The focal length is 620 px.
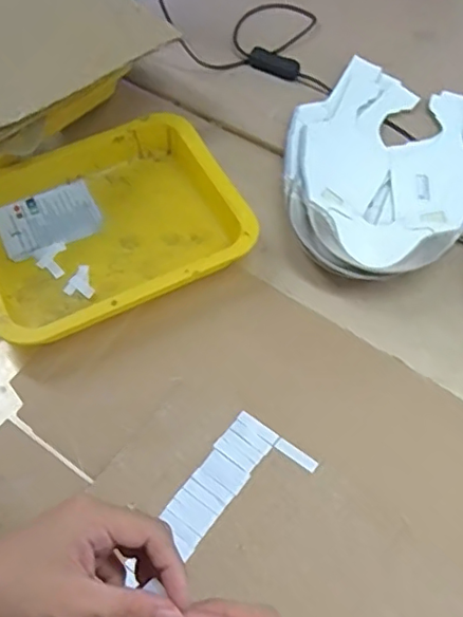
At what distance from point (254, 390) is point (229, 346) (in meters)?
0.046

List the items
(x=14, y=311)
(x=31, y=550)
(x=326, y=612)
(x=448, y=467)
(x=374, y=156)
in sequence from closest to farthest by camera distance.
(x=31, y=550) < (x=326, y=612) < (x=448, y=467) < (x=14, y=311) < (x=374, y=156)

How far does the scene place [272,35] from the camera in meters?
0.748

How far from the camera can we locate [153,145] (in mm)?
656

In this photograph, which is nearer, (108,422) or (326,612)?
(326,612)

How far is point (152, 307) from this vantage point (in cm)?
57.5

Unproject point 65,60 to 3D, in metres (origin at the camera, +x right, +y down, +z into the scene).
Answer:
(-0.156, -0.231, 0.572)

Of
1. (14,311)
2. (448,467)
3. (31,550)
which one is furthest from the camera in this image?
(14,311)

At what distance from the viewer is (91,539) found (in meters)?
0.310

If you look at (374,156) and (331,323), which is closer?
(331,323)

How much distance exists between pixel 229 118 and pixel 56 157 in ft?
0.668

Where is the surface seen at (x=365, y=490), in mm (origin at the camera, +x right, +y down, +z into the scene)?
(104, 145, 497)

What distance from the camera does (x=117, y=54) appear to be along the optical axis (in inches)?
22.39

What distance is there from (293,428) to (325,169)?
267 millimetres

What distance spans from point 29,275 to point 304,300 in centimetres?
26.3

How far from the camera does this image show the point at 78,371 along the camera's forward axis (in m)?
0.538

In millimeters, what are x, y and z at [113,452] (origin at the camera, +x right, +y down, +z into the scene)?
(-97, 118, 495)

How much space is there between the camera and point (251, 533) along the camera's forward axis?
0.473m

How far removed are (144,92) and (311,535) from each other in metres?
0.498

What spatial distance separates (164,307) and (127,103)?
264 millimetres

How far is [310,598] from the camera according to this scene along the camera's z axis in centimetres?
45.2

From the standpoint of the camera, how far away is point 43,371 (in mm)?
538

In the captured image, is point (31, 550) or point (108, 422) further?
point (108, 422)
